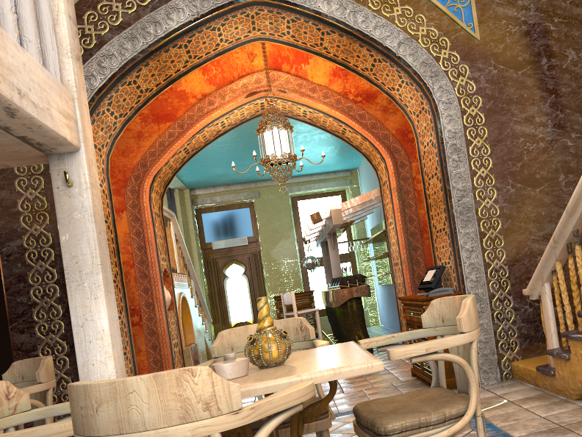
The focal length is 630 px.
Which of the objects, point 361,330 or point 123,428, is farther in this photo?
point 361,330

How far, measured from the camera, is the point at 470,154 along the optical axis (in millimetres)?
6703

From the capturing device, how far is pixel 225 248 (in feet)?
58.4

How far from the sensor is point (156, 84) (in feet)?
25.0

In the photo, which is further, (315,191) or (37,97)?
(315,191)

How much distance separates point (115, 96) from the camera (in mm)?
7054

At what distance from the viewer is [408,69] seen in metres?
6.81

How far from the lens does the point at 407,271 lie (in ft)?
31.7

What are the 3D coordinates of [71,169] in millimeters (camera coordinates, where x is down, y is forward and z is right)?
(-303, 4501, -1371)

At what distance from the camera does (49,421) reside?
15.2 feet

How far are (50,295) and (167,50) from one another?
268cm

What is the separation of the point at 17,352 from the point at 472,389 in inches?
193

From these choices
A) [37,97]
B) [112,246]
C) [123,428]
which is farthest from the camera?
[112,246]

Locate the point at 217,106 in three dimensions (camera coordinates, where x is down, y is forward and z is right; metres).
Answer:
(-1.66, 9.96, -1.06)

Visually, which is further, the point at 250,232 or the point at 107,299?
the point at 250,232

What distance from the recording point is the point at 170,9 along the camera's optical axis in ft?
22.1

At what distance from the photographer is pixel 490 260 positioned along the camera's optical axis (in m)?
6.58

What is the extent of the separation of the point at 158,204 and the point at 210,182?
6.55m

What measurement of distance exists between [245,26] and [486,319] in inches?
167

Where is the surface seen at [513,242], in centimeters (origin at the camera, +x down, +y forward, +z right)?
(25, 660, 244)

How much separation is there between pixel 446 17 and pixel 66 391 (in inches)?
211

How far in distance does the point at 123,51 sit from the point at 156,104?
131 inches

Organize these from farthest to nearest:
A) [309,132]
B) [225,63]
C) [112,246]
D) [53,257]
[309,132]
[225,63]
[112,246]
[53,257]
